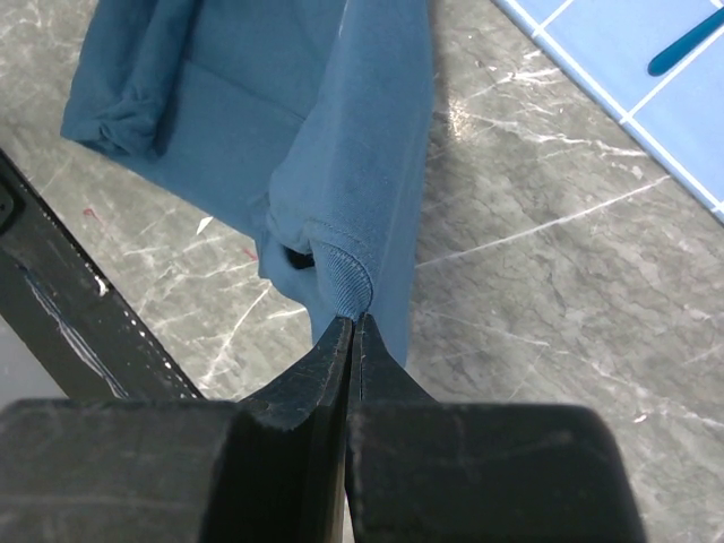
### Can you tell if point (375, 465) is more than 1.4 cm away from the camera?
Yes

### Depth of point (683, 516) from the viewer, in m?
That's 0.320 m.

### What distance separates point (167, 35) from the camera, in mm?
Somewhere near 351 mm.

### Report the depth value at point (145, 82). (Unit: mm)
Around 352 mm.

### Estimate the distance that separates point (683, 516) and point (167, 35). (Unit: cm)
I'd say 53.5 cm.

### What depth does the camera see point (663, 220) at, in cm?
Approximately 29.8 cm.

